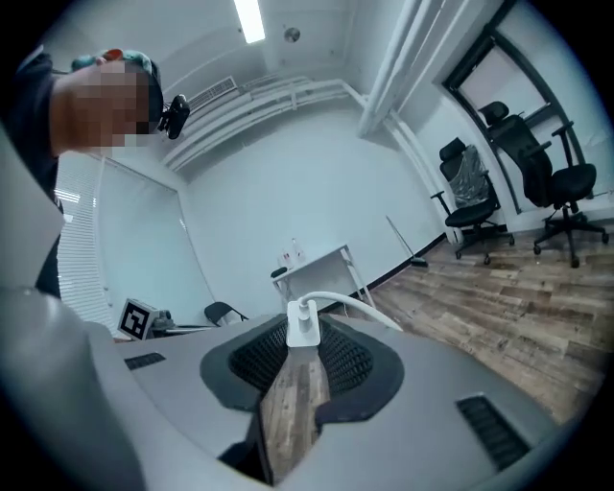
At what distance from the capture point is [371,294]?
1.678 meters

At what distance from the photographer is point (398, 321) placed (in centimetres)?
99.6

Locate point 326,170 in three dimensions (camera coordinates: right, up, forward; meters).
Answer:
(0.309, 1.026, 1.907)

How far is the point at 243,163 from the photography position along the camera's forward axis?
1.922 meters

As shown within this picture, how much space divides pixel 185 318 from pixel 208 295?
476 mm

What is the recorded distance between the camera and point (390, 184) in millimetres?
1893

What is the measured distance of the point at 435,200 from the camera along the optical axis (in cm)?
158.4

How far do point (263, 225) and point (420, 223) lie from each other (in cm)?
231.9

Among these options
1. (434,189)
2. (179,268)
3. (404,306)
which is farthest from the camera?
(434,189)

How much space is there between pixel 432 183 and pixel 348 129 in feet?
4.975

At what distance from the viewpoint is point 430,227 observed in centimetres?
184.5

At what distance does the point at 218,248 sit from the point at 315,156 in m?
1.905

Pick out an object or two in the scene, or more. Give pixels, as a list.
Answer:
- small white charger (303, 324)

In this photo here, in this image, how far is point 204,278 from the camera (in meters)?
1.594

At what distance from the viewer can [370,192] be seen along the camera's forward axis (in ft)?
6.194

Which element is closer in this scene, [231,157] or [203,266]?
[203,266]

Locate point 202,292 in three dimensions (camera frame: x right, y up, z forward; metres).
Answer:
(-1.204, -0.586, 1.453)
